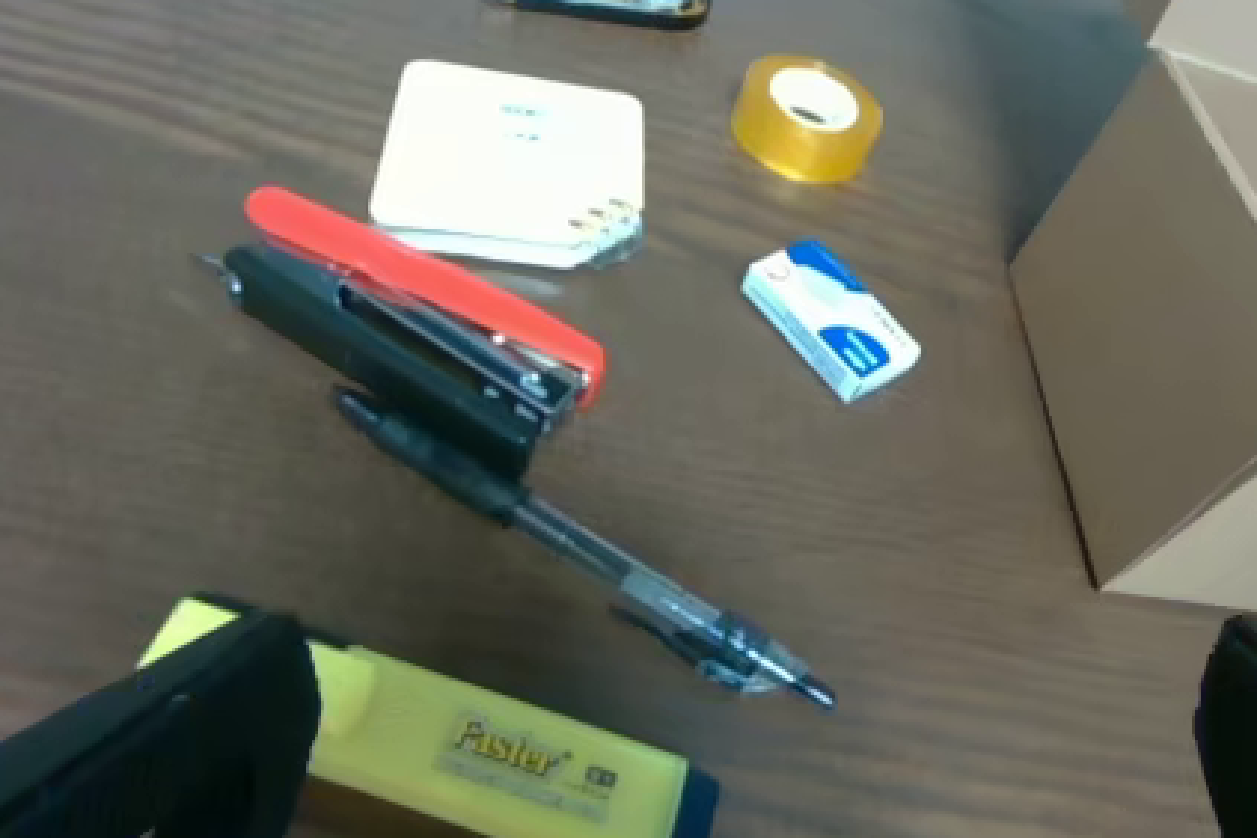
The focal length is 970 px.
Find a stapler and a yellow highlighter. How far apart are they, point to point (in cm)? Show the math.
Stapler: pixel (482, 366), depth ≈ 24.4 cm
Yellow highlighter: pixel (435, 744), depth ≈ 18.9 cm
Difference across the image ≈ 7.2 cm
Depth difference = 24.4 − 18.9 = 5.5 cm
Straight-line distance = √(difference across the image² + depth difference²) = √(7.2² + 5.5²) = 9.1 cm
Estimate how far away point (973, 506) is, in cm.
28.7
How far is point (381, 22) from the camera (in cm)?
35.1
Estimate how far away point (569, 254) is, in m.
0.292
